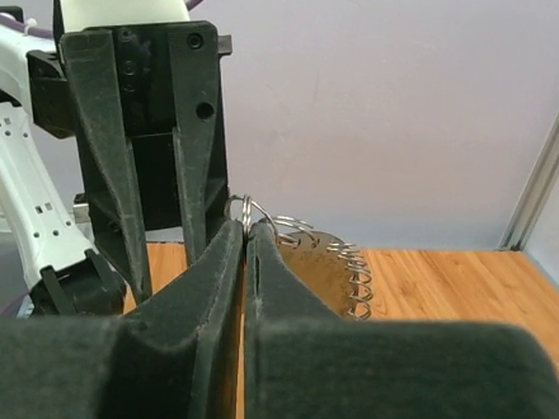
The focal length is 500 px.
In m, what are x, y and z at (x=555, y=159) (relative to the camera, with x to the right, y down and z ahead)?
(0.494, -0.090, 0.885)

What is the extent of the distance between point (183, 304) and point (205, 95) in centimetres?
14.3

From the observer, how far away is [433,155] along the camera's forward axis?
2.846 feet

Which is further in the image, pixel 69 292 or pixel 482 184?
pixel 482 184

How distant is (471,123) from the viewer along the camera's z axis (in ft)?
2.77

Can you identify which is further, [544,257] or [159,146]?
[544,257]

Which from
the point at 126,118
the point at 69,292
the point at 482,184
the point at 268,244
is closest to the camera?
the point at 268,244

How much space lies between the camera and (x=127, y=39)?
8.37 inches

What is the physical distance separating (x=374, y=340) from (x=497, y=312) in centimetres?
83.8

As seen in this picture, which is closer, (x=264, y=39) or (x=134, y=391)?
(x=134, y=391)

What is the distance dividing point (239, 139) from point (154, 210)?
1.850 ft

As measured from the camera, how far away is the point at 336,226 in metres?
0.92

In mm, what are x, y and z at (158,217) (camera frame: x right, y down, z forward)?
(-60, 4, 245)

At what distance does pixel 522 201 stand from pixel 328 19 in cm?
52.5

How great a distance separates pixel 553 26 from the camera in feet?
2.52

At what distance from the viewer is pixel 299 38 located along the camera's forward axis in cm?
72.1

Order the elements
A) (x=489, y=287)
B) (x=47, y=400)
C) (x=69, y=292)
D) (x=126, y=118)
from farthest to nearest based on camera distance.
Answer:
(x=489, y=287)
(x=69, y=292)
(x=126, y=118)
(x=47, y=400)

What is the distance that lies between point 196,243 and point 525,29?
77.3 centimetres

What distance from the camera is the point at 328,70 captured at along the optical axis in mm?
755

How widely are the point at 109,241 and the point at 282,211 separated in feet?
2.16

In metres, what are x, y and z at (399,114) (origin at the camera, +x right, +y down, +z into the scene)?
(0.199, -0.158, 0.815)

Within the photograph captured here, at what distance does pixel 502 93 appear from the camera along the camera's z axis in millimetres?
822

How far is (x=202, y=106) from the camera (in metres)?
0.21
